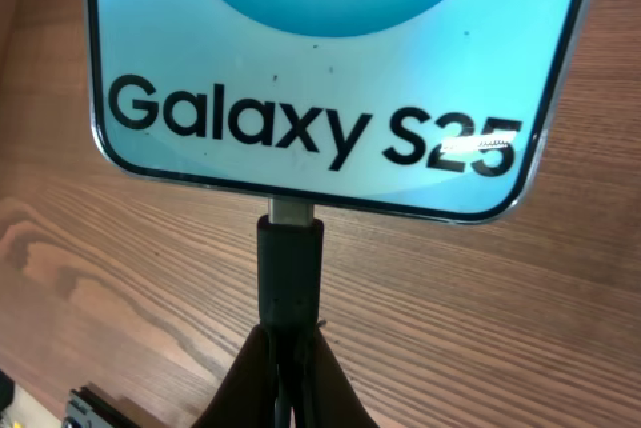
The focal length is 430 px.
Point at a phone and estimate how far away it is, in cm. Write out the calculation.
Location: (335, 76)
Opposite edges: (91, 85), (561, 85)
Span in the image = 561 - 91 = 470 px
Real span ≈ 7.1 cm
Distance = focal length · real span / span in the image = 430 · 7.1 / 470 = 6.5 cm
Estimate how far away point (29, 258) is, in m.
0.61
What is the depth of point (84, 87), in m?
0.60
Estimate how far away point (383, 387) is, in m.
0.34
